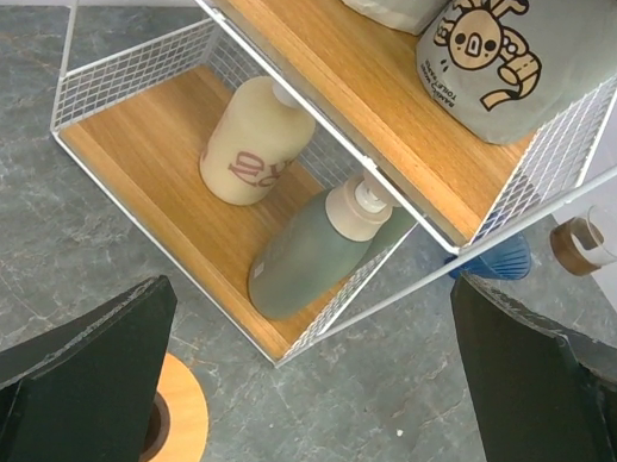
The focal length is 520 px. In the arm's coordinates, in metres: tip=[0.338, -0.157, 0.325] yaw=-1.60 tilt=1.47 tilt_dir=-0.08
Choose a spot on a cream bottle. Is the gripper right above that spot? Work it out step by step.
Cream bottle: at (262, 136)
Going straight down, the gripper lands at: (129, 454)
Error right in the picture ≈ 0.044 m
Error up in the picture ≈ 0.232 m
Picture right, in the arm's axes = (cos(yaw), sin(yaw)) = (cos(-1.60), sin(-1.60)) = (-0.029, -1.000)
Picture up, in the arm's axes = (-sin(yaw), cos(yaw)) = (1.000, -0.029)
Move = error right · picture right + error up · picture up = 0.044 · (-0.029, -1.000) + 0.232 · (1.000, -0.029) = (0.231, -0.051) m
New position = tip + move = (0.338, -0.157) + (0.231, -0.051) = (0.569, -0.208) m
Distance to move = √(0.231² + (-0.051)²) = 0.237 m
Lined up (within 0.02 m)? 0.237 ≥ 0.02, so no
